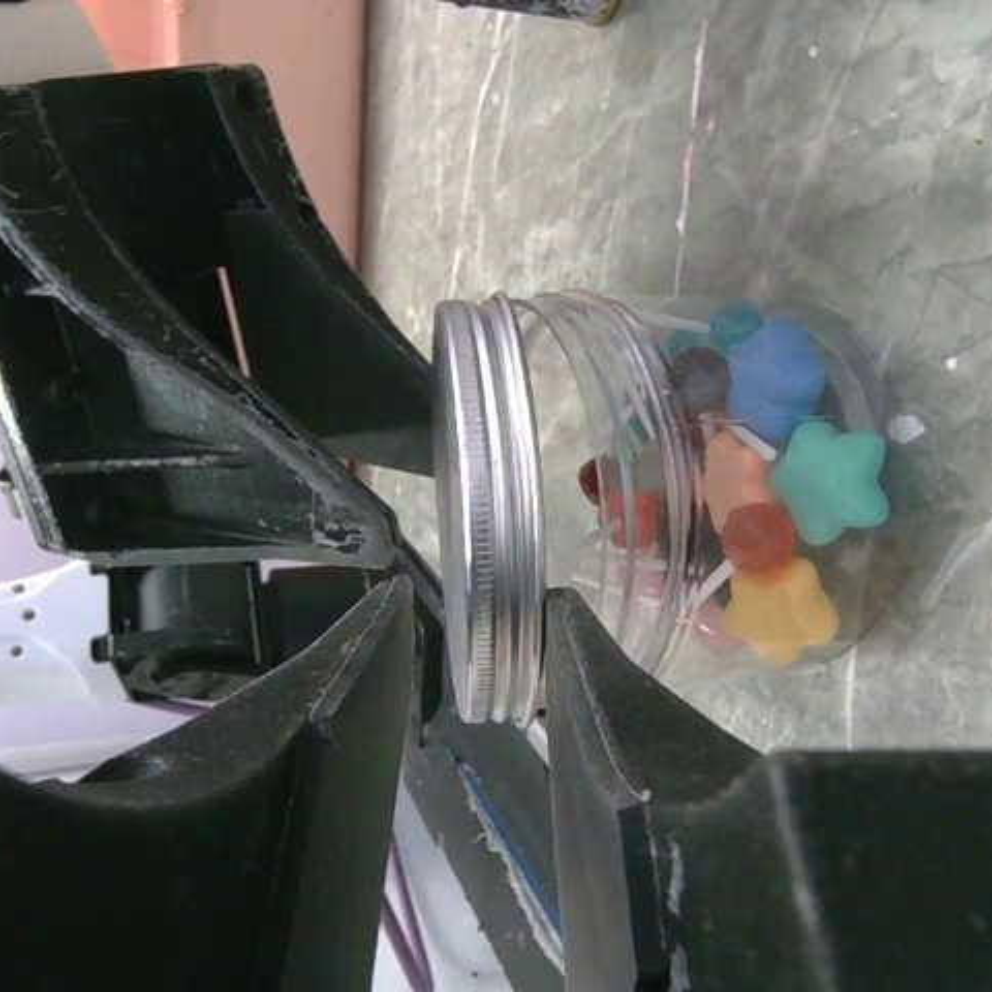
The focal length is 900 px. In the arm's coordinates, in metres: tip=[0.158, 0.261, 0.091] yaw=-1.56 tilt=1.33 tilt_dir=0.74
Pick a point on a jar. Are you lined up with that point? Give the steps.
Jar: at (666, 490)
Spot straight below the gripper: (475, 604)
Gap right in the image ≈ 0.012 m
Gap up in the image ≈ 0.019 m
Image right, in the arm's axes = (cos(yaw), sin(yaw)) = (cos(-1.56), sin(-1.56)) = (0.011, -1.000)
Image up, in the arm's axes = (-sin(yaw), cos(yaw)) = (1.000, 0.011)
Move = gap right × image right + gap up × image up = 0.012 × (0.011, -1.000) + 0.019 × (1.000, 0.011) = (0.019, -0.012) m
Target = tip + move = (0.158, 0.261) + (0.019, -0.012) = (0.177, 0.249) m
Distance to move = √(0.019² + (-0.012)²) = 0.022 m
Lined up (within 0.02 m)? 0.022 ≥ 0.02, so no
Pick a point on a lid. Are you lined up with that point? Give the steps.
Lid: at (484, 414)
Spot straight below the gripper: (475, 604)
Gap right in the image ≈ 0.001 m
Gap up in the image ≈ 0.031 m
Image right, in the arm's axes = (cos(yaw), sin(yaw)) = (cos(-1.56), sin(-1.56)) = (0.011, -1.000)
Image up, in the arm's axes = (-sin(yaw), cos(yaw)) = (1.000, 0.011)
Move = gap right × image right + gap up × image up = 0.001 × (0.011, -1.000) + 0.031 × (1.000, 0.011) = (0.031, -0.001) m
Target = tip + move = (0.158, 0.261) + (0.031, -0.001) = (0.189, 0.260) m
Distance to move = √(0.031² + (-0.001)²) = 0.031 m
Lined up (within 0.02 m)? 0.031 ≥ 0.02, so no
